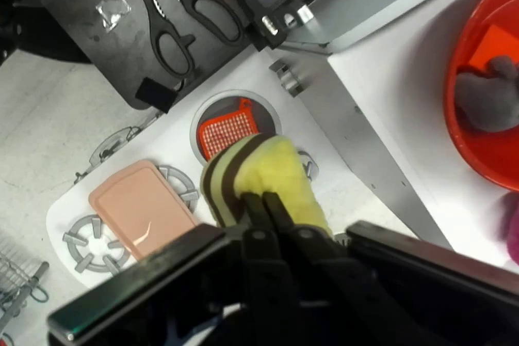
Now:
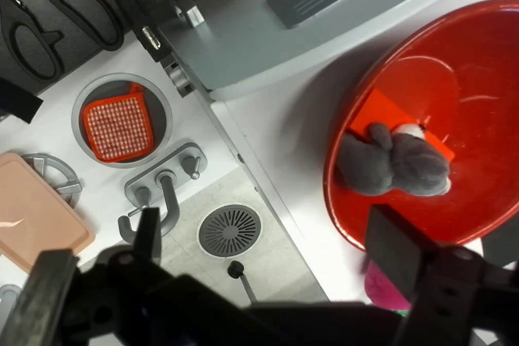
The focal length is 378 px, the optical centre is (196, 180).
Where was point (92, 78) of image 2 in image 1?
[208, 96]
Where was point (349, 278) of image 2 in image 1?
[490, 246]
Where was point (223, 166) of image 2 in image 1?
[335, 176]
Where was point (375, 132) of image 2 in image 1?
[497, 64]
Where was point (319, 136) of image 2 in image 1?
[436, 83]
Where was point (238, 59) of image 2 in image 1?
[351, 19]
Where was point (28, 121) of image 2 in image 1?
[165, 116]
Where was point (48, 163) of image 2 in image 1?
[171, 173]
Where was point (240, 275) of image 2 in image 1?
hidden
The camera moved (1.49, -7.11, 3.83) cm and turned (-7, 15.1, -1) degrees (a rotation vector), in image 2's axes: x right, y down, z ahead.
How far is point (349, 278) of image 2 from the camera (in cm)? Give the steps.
In image 1: (490, 246)
Lens distortion: small
Corrected for the turn = (490, 246) rotated by (7, -15.1, 1) degrees = (352, 196)
Parallax in y = 196 − 278 = -82 px
Pixels from centre = 196 − 180 = 16 px
Depth = (focal length × move down − pixels from centre × move ahead) ÷ parallax = (378 × (-7.11) − 16 × 3.83) ÷ (-82) = (-2687.58 − 61.28) ÷ (-82) = -2748.86 ÷ (-82) = 33.5 cm
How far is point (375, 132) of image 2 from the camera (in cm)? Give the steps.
In image 1: (497, 64)
Lens distortion: small
Corrected for the turn = (497, 64) rotated by (7, -15.1, 1) degrees = (370, 37)
Parallax in y = 37 − 132 = -95 px
Pixels from centre = 37 − 180 = -143 px
Depth = (focal length × move down − pixels from centre × move ahead) ÷ parallax = (378 × (-7.11) − (-143) × 3.83) ÷ (-95) = (-2687.58 − (-547.69)) ÷ (-95) = -2139.89 ÷ (-95) = 22.5 cm
